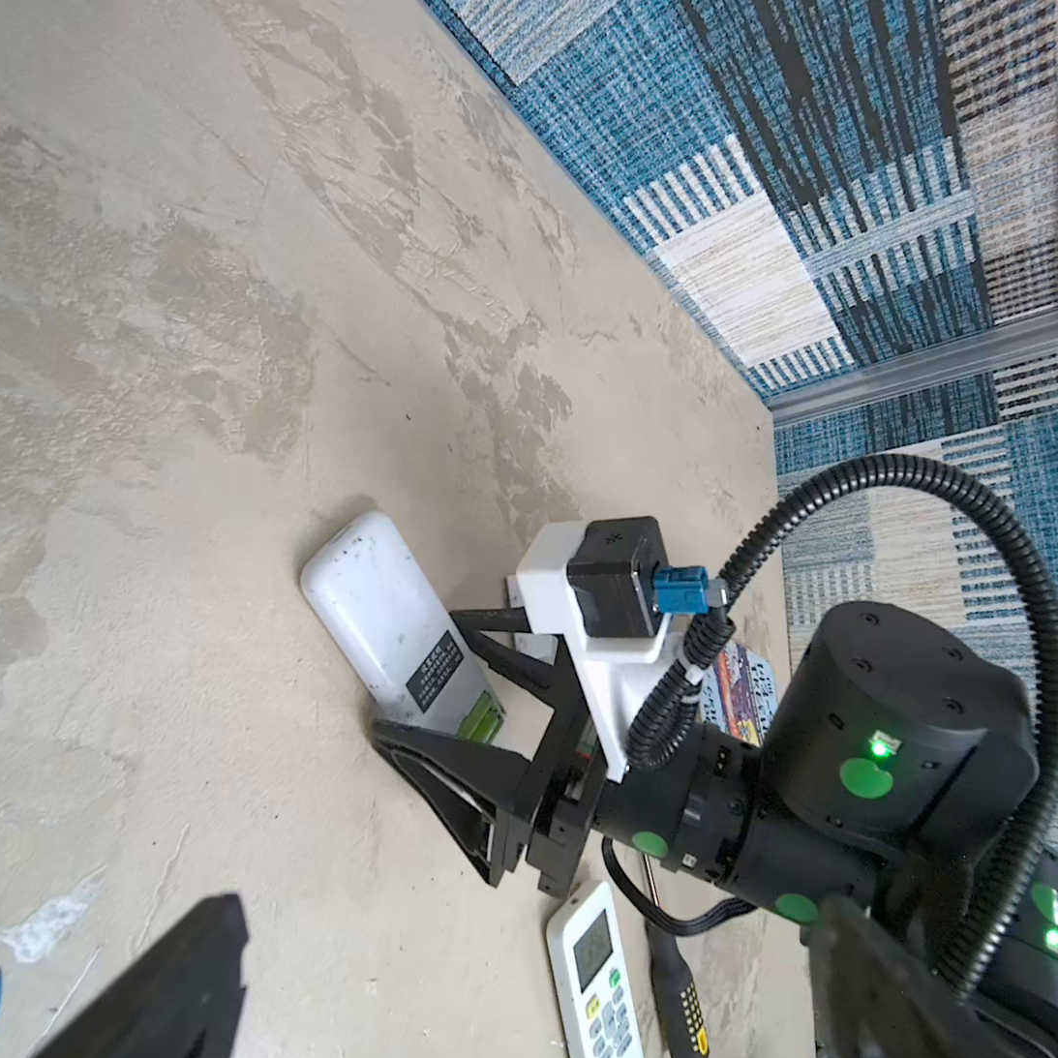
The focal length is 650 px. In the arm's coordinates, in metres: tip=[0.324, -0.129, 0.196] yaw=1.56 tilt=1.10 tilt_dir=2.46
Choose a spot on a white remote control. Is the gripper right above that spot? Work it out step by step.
White remote control: pixel (585, 933)
Spot straight below the gripper: (65, 854)
Error right in the image ≈ 0.269 m
Error up in the image ≈ -0.060 m
Image right, in the arm's axes = (cos(yaw), sin(yaw)) = (cos(1.56), sin(1.56)) = (0.011, 1.000)
Image up, in the arm's axes = (-sin(yaw), cos(yaw)) = (-1.000, 0.011)
Move = error right × image right + error up × image up = 0.269 × (0.011, 1.000) + (-0.060) × (-1.000, 0.011) = (0.063, 0.268) m
New position = tip + move = (0.324, -0.129) + (0.063, 0.268) = (0.387, 0.139) m
Distance to move = √(0.063² + 0.268²) = 0.275 m
Lined up (within 0.02 m)? 0.275 ≥ 0.02, so no
